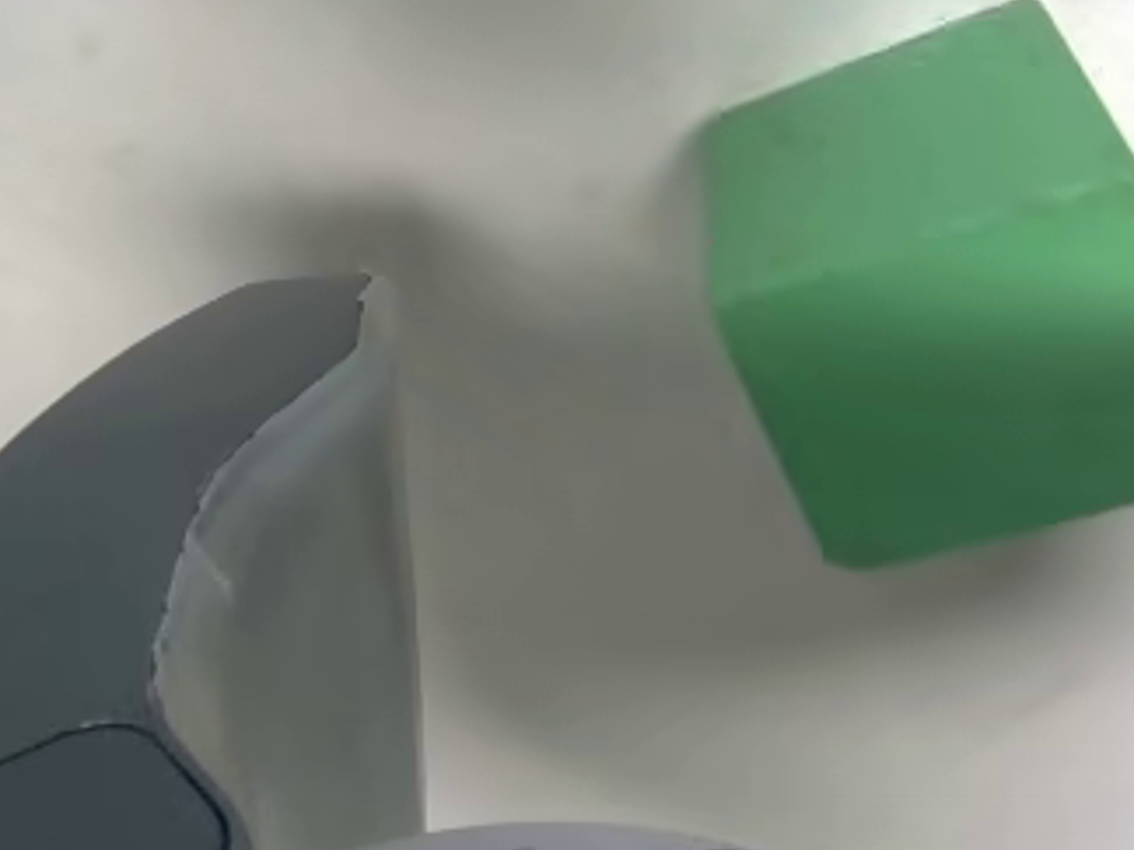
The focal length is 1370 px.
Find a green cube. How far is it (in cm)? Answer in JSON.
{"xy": [946, 281], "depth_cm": 12.6}
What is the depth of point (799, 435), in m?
0.139
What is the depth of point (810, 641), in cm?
21.3
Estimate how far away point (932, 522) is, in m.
0.141
